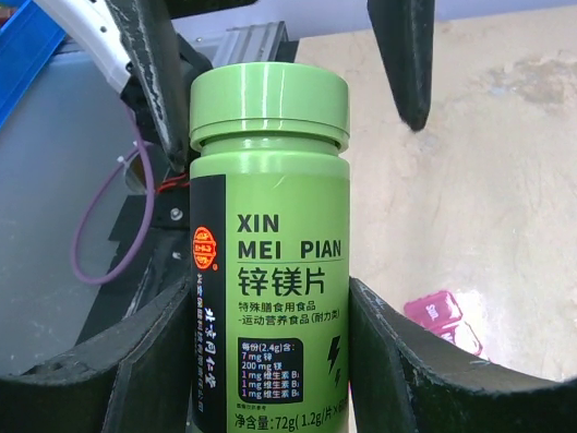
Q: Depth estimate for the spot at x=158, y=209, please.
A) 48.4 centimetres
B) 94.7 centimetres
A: A) 48.4 centimetres
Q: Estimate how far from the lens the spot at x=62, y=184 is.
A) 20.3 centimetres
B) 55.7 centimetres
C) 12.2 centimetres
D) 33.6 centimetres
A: B) 55.7 centimetres
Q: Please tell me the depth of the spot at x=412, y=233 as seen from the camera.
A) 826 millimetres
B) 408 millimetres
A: B) 408 millimetres
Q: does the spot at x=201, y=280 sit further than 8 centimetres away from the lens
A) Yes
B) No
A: A) Yes
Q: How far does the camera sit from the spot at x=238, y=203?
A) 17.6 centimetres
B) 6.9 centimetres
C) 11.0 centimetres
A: C) 11.0 centimetres
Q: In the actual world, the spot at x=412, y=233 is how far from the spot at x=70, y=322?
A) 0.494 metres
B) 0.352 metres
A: B) 0.352 metres
